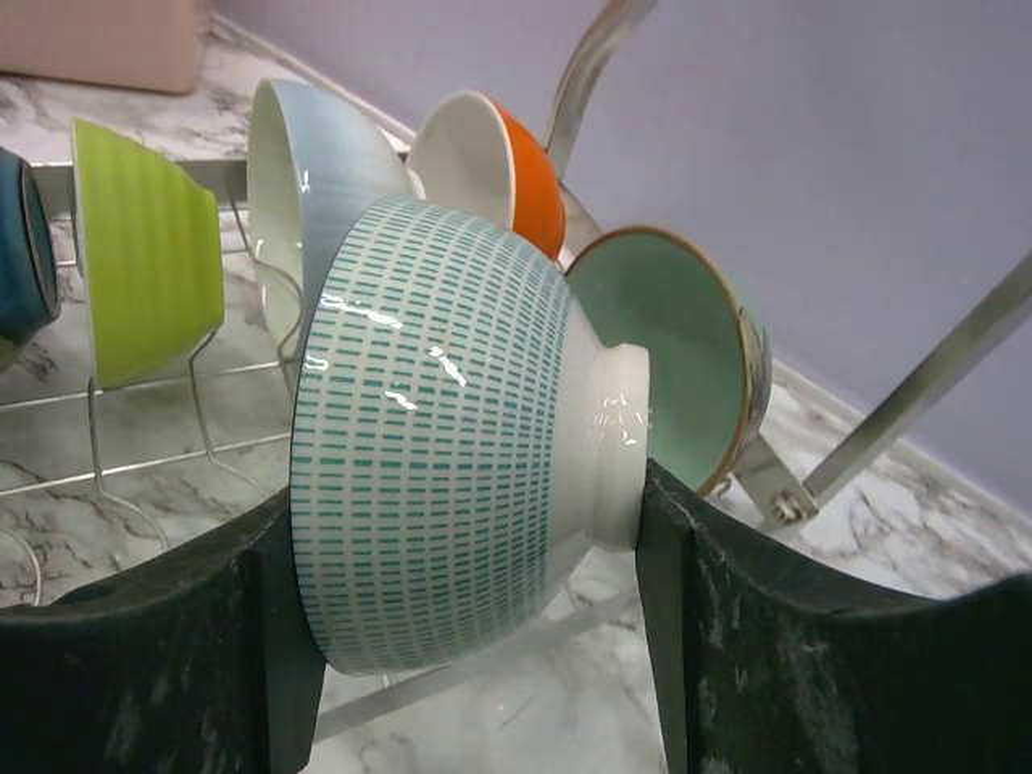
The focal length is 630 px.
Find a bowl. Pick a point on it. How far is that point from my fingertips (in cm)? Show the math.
Where the fingertips would meet: pixel (496, 474), depth ≈ 14.9 cm
Bowl: pixel (468, 442), depth ≈ 10.6 cm
Forward = object depth - fingertip depth = 10.6 - 14.9 = -4.3 cm
Right of the fingertips ≈ -0.3 cm
Down from the fingertips ≈ -1.1 cm
Distance = √(forward² + right² + down²) = √((-4.3)² + (-0.3)² + (-1.1)²) = 4.4 cm
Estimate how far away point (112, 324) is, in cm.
22.2
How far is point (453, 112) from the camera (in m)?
0.314
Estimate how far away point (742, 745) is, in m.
0.075
